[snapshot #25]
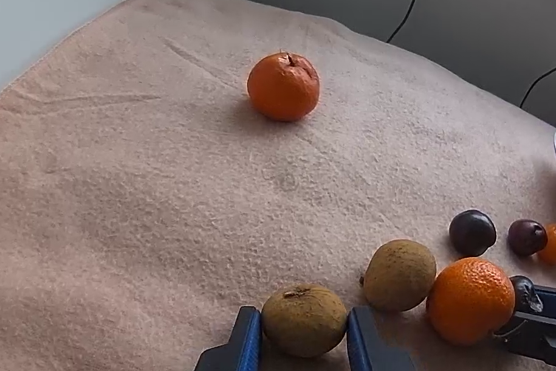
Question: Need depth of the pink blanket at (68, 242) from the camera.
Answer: About 0.120 m.

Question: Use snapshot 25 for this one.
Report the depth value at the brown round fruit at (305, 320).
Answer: About 0.112 m.

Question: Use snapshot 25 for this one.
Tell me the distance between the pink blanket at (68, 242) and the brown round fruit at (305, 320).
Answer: About 0.092 m.

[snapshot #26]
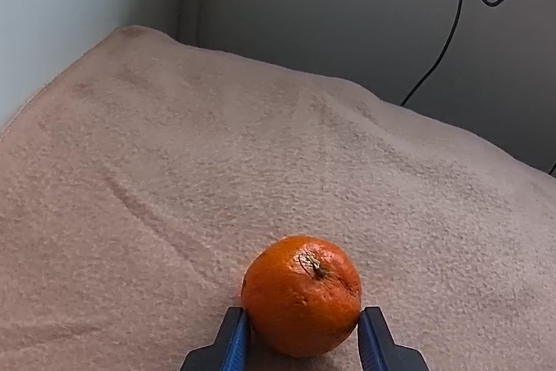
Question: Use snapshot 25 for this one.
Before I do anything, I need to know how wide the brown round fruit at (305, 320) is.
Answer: About 0.027 m.

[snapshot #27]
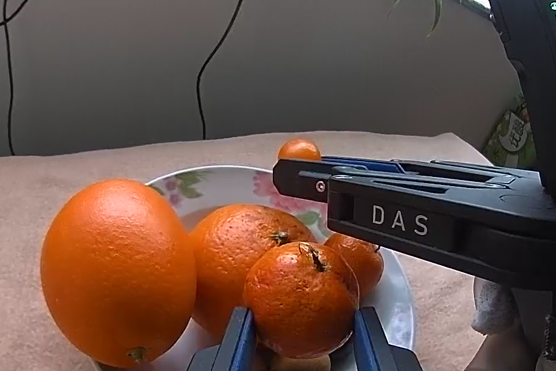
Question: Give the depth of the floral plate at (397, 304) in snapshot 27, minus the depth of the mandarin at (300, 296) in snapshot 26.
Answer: 0.095 m.

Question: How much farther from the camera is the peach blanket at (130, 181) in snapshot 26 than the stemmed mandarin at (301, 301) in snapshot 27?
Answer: 0.038 m.

